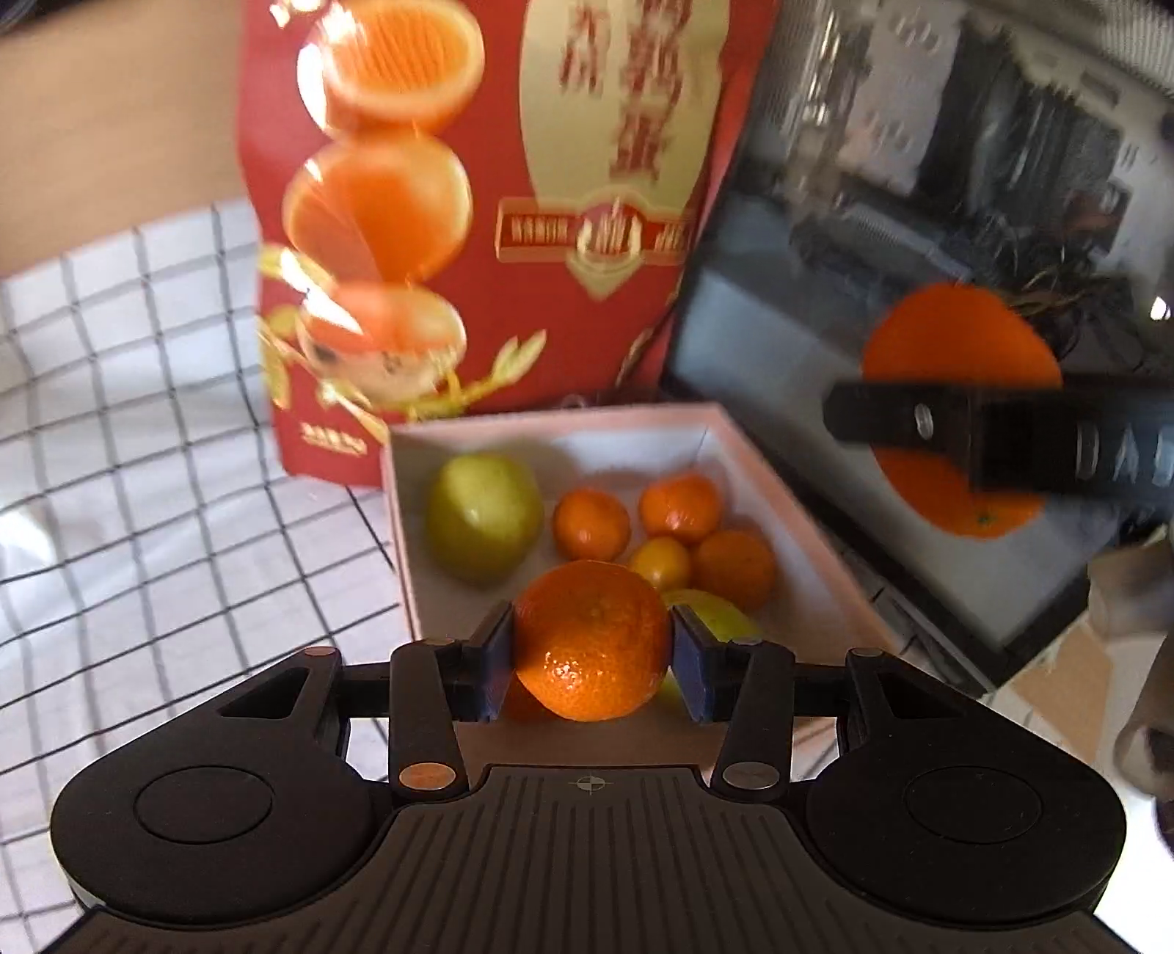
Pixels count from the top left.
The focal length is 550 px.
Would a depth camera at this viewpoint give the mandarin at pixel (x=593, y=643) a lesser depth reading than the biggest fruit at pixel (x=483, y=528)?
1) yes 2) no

1

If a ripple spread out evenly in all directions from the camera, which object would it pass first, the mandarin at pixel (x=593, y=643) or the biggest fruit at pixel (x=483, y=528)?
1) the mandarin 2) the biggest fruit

1

